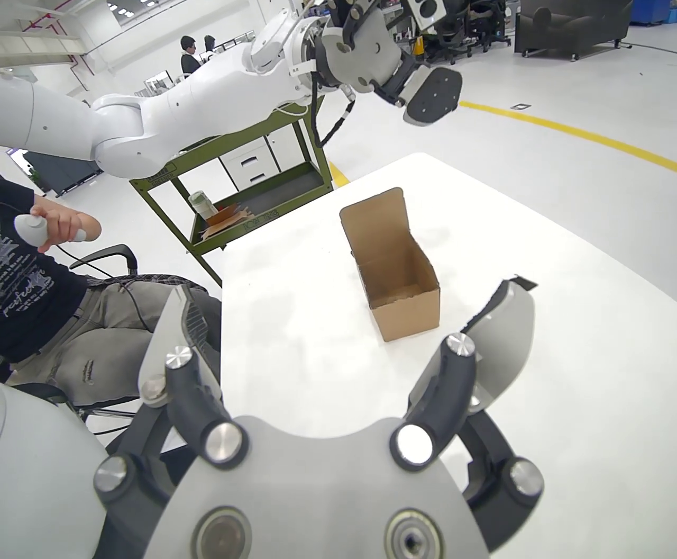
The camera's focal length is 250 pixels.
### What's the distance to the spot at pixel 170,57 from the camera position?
The distance from the camera to the spot at pixel 170,57 is 413 cm.

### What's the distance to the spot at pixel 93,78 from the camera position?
The distance from the camera to the spot at pixel 93,78 is 392 cm.

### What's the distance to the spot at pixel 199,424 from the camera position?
The distance from the camera to the spot at pixel 199,424 is 6 cm.

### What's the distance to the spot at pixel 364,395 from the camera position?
The distance from the camera to the spot at pixel 364,395 is 32 cm.

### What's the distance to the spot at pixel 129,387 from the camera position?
The distance from the camera to the spot at pixel 129,387 is 60 cm.

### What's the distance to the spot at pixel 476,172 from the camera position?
The distance from the camera to the spot at pixel 476,172 is 144 cm.

